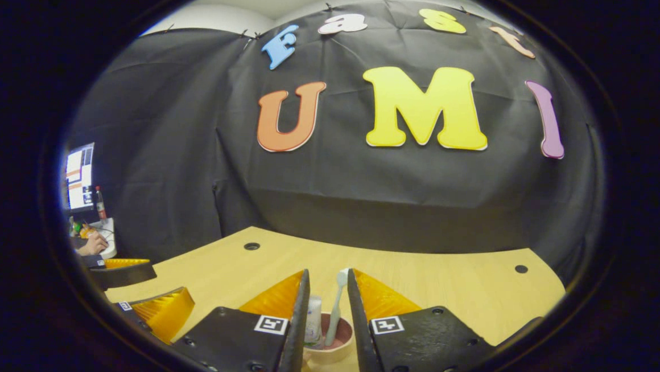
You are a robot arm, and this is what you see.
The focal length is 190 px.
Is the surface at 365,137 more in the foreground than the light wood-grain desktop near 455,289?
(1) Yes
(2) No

2

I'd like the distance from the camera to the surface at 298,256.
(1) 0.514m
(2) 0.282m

1

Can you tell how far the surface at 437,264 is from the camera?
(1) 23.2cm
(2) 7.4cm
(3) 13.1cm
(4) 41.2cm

4

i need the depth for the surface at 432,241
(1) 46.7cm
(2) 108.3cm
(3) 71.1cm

1

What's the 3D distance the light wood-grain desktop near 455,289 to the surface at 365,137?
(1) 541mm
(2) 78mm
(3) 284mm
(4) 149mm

1

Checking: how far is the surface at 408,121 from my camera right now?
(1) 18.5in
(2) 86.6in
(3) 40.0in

1

